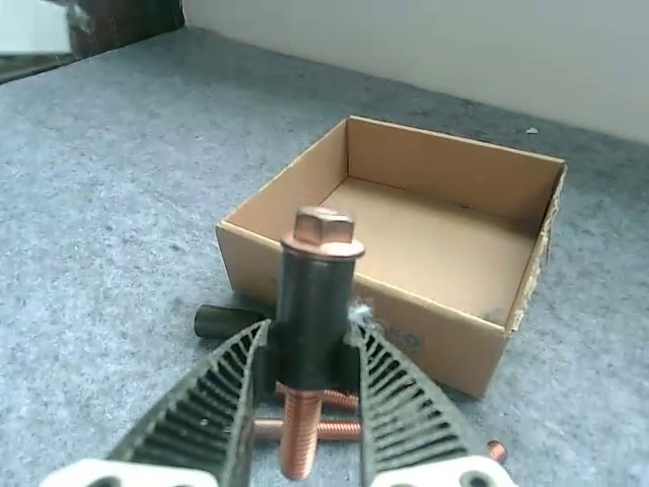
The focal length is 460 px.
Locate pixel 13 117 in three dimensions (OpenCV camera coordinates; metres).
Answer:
(-0.337, -0.133, 0.476)

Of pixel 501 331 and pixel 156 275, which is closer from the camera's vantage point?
pixel 501 331

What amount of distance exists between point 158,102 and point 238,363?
1.494ft

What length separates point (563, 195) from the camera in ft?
1.11

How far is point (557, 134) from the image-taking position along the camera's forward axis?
40.9 centimetres

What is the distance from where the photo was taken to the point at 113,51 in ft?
2.03

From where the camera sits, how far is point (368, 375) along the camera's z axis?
0.332 feet

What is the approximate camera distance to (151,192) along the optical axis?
1.183ft

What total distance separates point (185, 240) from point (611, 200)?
1.001 feet

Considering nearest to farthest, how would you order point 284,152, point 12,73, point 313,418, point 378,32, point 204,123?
point 313,418, point 284,152, point 204,123, point 378,32, point 12,73

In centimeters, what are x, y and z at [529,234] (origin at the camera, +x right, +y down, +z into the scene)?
(12.9, -0.6, 30.6)

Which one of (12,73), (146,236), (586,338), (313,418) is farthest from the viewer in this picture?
(12,73)

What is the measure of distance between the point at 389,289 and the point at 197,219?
0.606ft

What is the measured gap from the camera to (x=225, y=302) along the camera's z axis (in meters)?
0.27

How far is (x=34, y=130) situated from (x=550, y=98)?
49.5cm

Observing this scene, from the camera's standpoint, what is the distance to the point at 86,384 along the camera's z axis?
23.1 centimetres

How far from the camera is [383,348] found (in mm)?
109

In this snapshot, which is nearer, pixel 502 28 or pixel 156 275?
pixel 156 275

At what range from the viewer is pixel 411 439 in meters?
0.08

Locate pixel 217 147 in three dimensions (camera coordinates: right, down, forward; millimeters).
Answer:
(-107, -87, 411)

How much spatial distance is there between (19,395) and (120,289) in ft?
0.25

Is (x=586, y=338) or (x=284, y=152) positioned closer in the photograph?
(x=586, y=338)

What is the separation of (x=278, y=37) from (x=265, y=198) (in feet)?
1.30
